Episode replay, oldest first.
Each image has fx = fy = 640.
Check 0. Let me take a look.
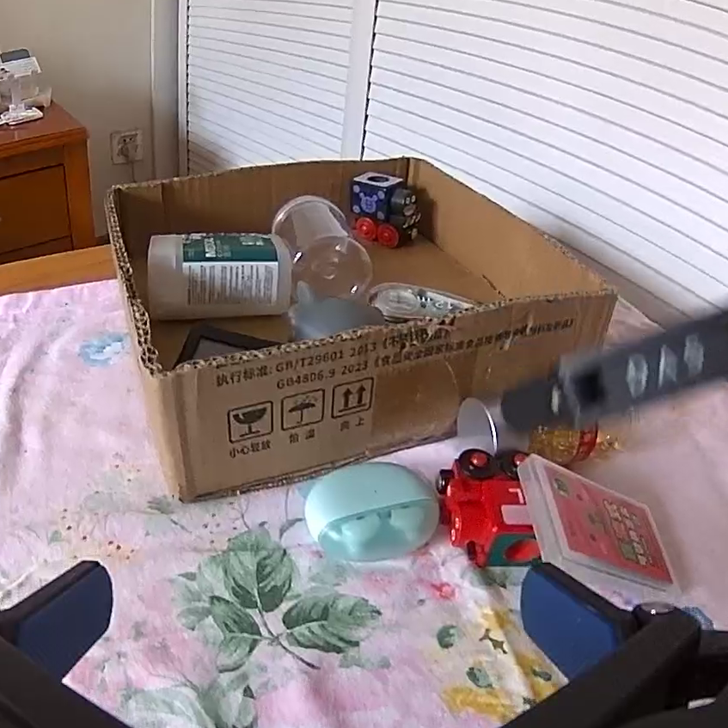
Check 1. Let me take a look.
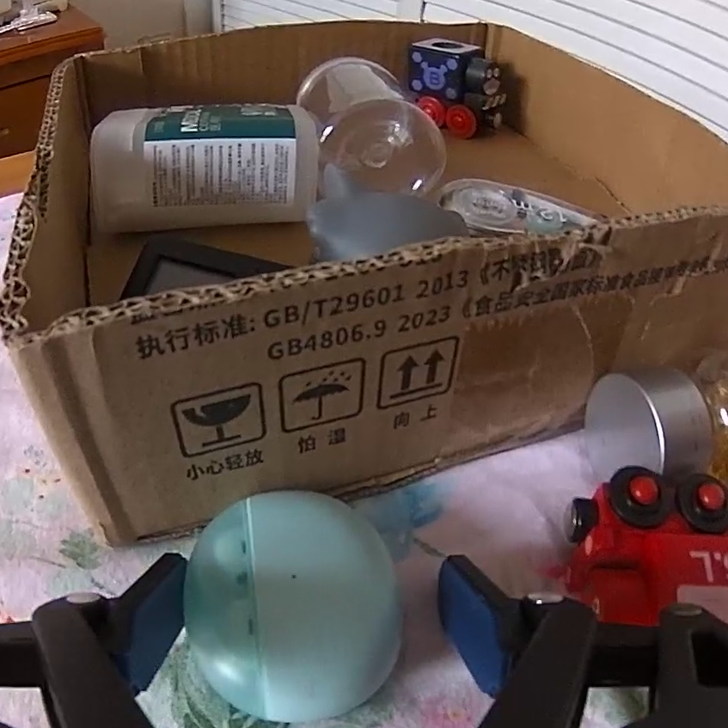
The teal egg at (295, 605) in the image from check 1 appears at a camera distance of 127 mm.
